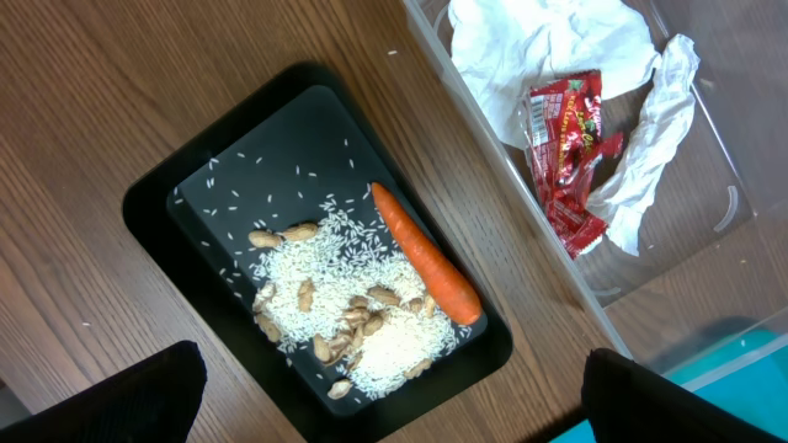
Would the hand remain short of the black tray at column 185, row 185 following a 10 cm forward move along its axis? yes
how far do I still have to push forward to be even with the bins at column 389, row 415
[cm] 16.7
Check whether the red wrapper sits less than 20 cm away from the jaw tips. no
Should the end effector go left or right so it's aligned with the black tray? left
Say whether the arm needs to shift left or right to align with the carrot. right
How far in front of the tool tip does the carrot sit along the approach axis, ignoring sideways offset (cm)? 20.0
